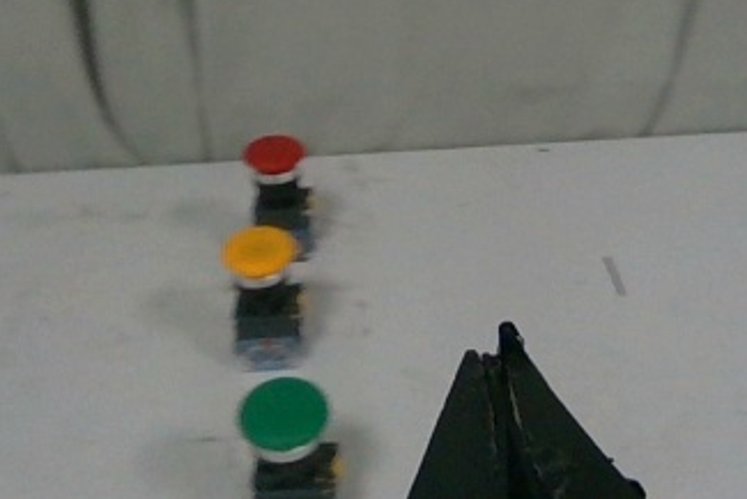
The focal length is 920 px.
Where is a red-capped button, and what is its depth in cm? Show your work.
Location: (276, 152)
Edges: (244, 154), (304, 154)
Size in pixels = 304 - 244 = 60 px
Actual size ≈ 3.6 cm
Depth = focal length × actual size / size in pixels = 920 × 3.6 / 60 = 55.2 cm
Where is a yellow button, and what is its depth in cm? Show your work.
Location: (256, 254)
Edges: (224, 252), (295, 252)
Size in pixels = 295 - 224 = 71 px
Actual size ≈ 3.7 cm
Depth = focal length × actual size / size in pixels = 920 × 3.7 / 71 = 47.9 cm
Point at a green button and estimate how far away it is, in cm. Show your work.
Location: (281, 415)
Edges: (240, 415), (327, 415)
Size in pixels = 327 - 240 = 87 px
Actual size ≈ 3.6 cm
Depth = focal length × actual size / size in pixels = 920 × 3.6 / 87 = 38.1 cm
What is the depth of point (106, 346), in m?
0.52
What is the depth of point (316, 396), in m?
0.38
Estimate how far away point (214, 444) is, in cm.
45.6
